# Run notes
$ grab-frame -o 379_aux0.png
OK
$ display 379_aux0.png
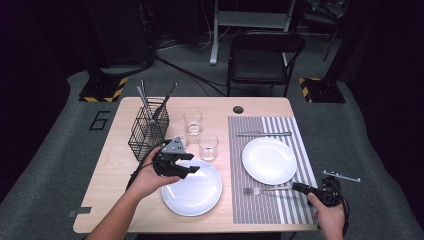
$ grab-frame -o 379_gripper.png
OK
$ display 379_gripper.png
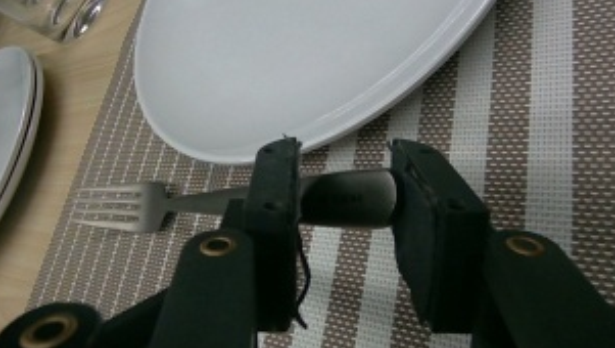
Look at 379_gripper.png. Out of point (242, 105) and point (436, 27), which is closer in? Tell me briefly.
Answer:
Point (436, 27), it seems.
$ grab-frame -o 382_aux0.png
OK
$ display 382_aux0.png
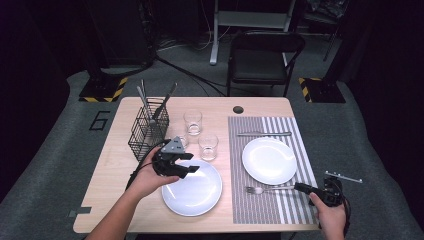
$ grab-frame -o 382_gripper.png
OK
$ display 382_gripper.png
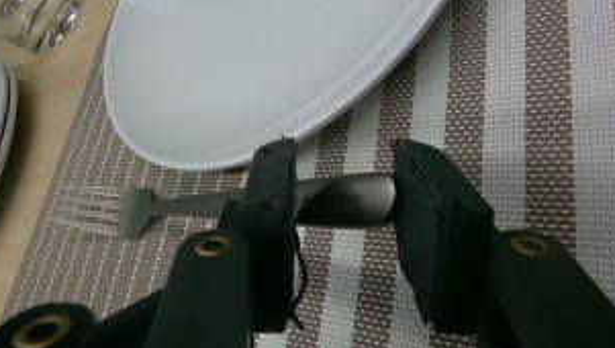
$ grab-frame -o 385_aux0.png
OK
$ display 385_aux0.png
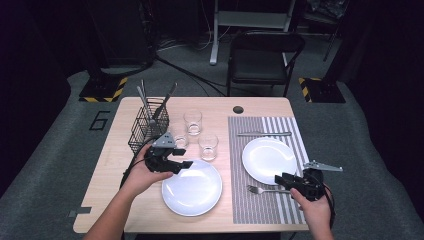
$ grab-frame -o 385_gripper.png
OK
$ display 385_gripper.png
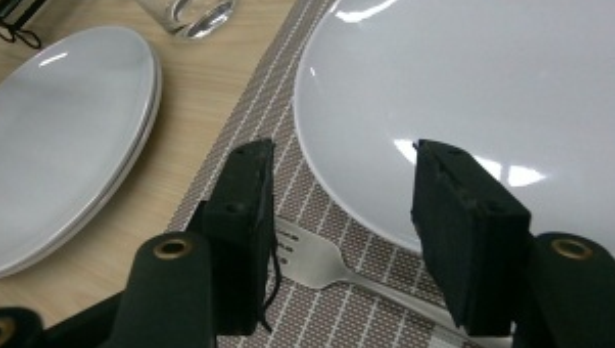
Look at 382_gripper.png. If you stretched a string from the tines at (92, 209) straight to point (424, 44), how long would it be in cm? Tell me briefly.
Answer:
They're about 17.8 centimeters apart.
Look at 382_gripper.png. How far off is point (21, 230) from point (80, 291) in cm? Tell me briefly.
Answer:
Close to 8.3 centimeters.
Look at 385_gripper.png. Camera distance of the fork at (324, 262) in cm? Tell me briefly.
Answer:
The camera is 20.2 centimeters from the fork at (324, 262).
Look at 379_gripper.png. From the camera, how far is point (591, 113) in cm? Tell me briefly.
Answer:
It's about 12.2 centimeters away.
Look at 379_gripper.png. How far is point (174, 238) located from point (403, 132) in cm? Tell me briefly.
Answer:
The distance is about 11.0 centimeters.
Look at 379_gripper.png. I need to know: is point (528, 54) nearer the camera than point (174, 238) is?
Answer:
yes
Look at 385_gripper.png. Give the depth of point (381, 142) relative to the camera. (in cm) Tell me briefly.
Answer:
Close to 21.3 centimeters.
